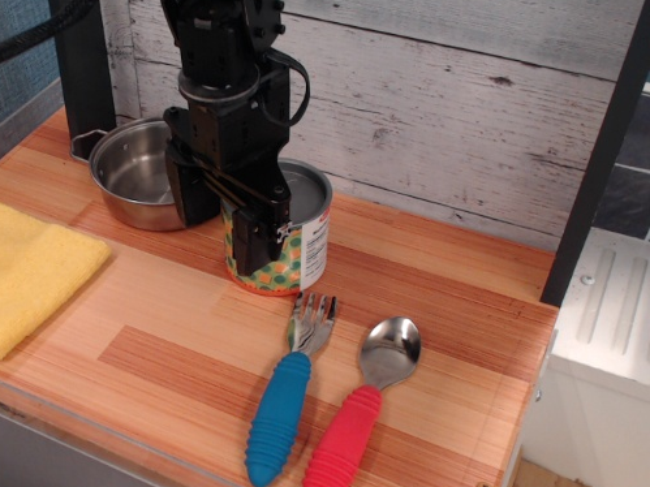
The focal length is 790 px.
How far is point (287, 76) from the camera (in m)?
0.391
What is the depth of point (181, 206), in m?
0.461
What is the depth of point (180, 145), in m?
0.442
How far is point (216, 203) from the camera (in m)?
0.476
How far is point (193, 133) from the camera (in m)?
0.409
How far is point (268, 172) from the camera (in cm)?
39.9
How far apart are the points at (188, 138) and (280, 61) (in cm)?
6.5
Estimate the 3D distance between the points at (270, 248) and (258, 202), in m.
0.041
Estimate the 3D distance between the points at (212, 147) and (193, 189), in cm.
6.2
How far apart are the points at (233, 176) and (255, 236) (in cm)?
3.2
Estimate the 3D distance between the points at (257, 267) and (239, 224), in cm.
3.8
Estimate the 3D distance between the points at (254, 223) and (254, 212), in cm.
0.5
